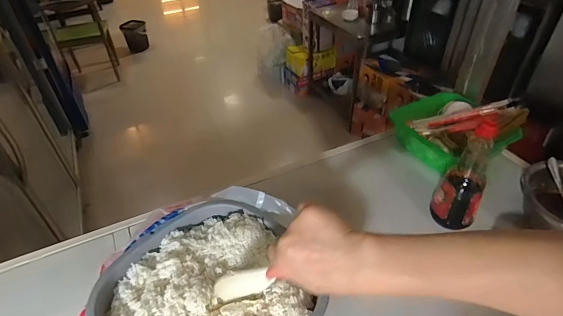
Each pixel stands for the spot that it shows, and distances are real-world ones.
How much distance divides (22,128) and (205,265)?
1.382 meters

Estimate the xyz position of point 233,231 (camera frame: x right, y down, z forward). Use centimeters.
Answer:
(-6.7, 10.3, 49.5)

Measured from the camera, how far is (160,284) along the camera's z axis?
0.456m

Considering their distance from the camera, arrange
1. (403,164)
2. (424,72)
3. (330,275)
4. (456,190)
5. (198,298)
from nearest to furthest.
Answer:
(330,275)
(198,298)
(456,190)
(403,164)
(424,72)

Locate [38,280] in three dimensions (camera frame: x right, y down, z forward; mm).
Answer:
(-404, 203, 586)

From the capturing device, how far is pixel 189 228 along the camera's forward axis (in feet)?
1.760

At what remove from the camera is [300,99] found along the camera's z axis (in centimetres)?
259.6

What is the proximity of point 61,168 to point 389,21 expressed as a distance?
1.896 metres

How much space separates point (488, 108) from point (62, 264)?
0.881 meters

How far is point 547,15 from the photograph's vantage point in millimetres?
1358

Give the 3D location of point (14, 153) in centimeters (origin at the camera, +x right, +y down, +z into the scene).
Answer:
(-81.2, -1.4, 107.3)

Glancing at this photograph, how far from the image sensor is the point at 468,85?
2.691 ft

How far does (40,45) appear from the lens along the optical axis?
6.188 feet

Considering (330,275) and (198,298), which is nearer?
(330,275)

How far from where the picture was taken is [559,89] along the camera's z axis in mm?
1384

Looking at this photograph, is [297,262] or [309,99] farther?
[309,99]

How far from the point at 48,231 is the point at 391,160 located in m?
1.152

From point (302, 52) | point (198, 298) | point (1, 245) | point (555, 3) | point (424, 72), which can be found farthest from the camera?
point (302, 52)

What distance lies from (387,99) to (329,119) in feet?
1.800

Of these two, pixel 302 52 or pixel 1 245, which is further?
pixel 302 52

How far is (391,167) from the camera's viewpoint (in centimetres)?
74.2

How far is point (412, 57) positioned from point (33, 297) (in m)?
2.010

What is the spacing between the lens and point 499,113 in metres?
0.745
